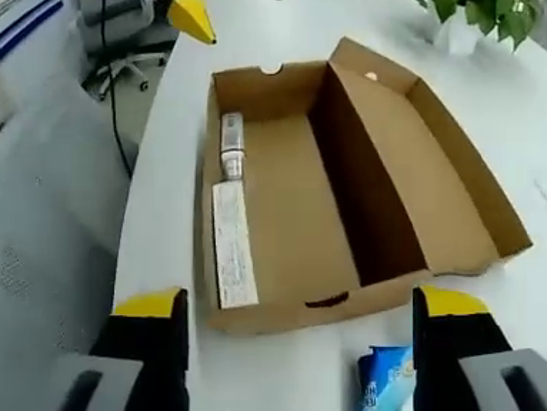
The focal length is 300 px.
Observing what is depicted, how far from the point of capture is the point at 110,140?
360mm

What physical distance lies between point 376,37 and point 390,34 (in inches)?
2.02

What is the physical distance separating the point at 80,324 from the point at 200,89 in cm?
40.4

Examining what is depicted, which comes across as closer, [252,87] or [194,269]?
[194,269]

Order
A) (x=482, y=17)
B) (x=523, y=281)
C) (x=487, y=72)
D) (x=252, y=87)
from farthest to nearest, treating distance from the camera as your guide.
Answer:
(x=487, y=72) > (x=482, y=17) > (x=252, y=87) > (x=523, y=281)

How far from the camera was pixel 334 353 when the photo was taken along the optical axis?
239 mm

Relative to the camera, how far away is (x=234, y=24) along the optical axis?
2.118ft

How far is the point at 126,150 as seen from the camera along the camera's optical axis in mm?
384

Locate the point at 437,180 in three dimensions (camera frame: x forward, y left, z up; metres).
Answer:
(0.287, -0.175, 0.022)

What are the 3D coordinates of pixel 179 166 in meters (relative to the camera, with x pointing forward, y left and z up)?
(0.376, 0.123, 0.048)

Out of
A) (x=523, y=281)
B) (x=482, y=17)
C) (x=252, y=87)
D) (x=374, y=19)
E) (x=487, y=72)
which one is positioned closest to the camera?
(x=523, y=281)

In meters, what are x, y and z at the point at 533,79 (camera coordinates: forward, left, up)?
(0.490, -0.649, 0.290)

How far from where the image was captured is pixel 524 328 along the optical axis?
21.6cm

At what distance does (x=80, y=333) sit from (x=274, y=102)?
38.0 cm

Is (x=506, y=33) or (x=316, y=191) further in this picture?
(x=506, y=33)

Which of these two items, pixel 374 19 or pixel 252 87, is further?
pixel 374 19

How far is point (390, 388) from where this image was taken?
0.607 feet

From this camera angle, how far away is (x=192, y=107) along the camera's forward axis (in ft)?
1.47

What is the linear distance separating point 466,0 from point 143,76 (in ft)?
6.80

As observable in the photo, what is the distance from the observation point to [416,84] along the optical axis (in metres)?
0.39

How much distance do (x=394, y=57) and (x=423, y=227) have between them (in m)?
0.46

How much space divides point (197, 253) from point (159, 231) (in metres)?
0.06

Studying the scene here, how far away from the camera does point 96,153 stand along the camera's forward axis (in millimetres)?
335
